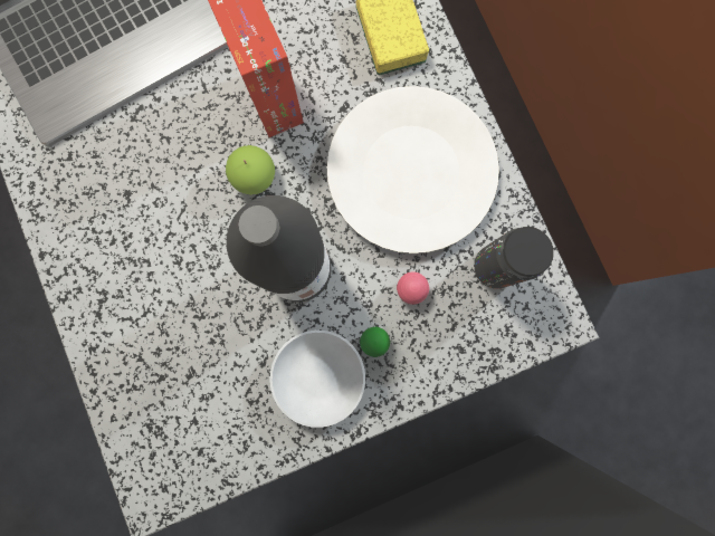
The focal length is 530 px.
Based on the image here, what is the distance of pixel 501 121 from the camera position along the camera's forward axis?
1381mm

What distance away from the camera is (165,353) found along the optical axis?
28.03 inches

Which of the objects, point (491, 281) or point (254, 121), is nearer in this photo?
point (491, 281)

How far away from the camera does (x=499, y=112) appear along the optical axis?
1.38 metres

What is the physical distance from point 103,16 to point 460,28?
95.6 cm

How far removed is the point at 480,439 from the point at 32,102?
3.714 feet

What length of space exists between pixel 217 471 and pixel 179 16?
634 mm

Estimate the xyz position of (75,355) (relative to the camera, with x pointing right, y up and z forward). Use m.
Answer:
(-0.378, -0.118, 0.711)

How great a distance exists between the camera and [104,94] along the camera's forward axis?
2.436 feet

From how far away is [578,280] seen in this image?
1.33 metres

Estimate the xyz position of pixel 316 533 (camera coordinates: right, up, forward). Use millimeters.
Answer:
(-96, -629, 1258)

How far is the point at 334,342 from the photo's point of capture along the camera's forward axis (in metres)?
0.70

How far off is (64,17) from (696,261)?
3.720ft

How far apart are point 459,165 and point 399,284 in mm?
191

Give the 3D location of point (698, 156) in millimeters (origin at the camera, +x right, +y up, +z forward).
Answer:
(568, 185, 885)

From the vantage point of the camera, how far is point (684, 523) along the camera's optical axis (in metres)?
0.70

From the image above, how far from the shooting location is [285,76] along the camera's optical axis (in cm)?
60.7

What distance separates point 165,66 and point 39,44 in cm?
18.3

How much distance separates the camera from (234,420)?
702mm
